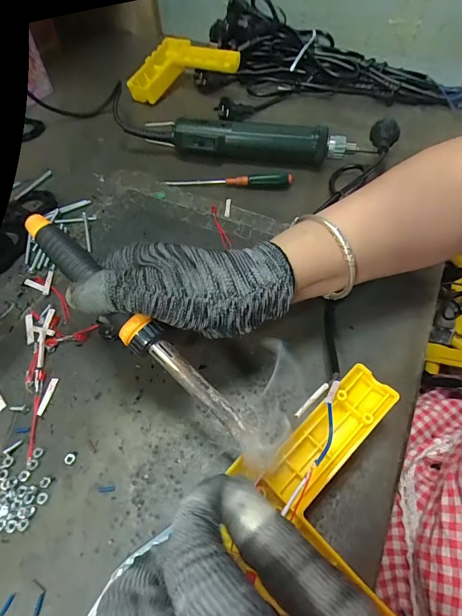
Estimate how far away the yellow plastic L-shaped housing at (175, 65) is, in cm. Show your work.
Opposite edges: (130, 93), (238, 51)
Actual size across the line of sight ≈ 17.4 cm
Apparent size = √((238 − 130)² + (93 − 51)²) = 116 px
Focal length ≈ 360 px
Distance = focal length × actual size ÷ apparent size = 360 × 17.4 ÷ 116 = 54.0 cm
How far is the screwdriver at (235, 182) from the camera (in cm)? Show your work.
Opposite edges: (163, 182), (292, 182)
Actual size across the line of sight ≈ 14.9 cm
Apparent size = 292 − 163 = 129 px
Distance = focal length × actual size ÷ apparent size = 360 × 14.9 ÷ 129 = 41.6 cm
